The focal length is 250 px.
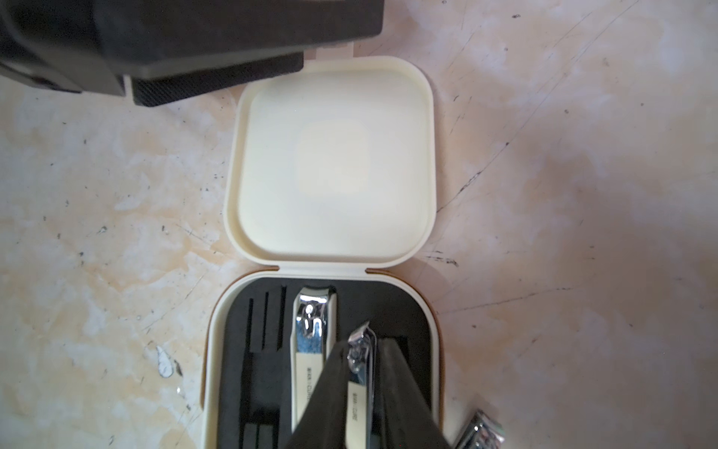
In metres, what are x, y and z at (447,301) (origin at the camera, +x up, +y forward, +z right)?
(-0.038, 0.128, 0.045)

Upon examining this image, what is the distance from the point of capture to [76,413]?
0.445 ft

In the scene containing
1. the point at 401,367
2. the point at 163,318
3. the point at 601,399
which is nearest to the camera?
the point at 401,367

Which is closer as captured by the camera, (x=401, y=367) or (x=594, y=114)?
(x=401, y=367)

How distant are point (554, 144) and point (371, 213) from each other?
0.103m

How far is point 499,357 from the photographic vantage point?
123mm

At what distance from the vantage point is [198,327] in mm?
135

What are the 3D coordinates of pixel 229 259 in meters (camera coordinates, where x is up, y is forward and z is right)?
(-0.019, 0.138, -0.071)

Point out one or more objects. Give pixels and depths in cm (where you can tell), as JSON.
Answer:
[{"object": "black tray", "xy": [389, 304], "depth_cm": 11.9}, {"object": "lid", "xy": [334, 163], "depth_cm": 13.8}, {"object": "small clipper", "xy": [361, 404]}]

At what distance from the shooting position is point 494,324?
0.125m

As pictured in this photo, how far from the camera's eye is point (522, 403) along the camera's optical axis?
12.0 cm

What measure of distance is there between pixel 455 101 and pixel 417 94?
0.021m

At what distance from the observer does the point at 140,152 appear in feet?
0.500

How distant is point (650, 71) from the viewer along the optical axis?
136 millimetres

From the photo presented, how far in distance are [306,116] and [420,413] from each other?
0.135 m

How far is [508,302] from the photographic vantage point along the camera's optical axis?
12.6 cm

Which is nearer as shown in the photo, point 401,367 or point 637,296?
point 401,367

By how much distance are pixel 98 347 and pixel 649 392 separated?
0.280 meters
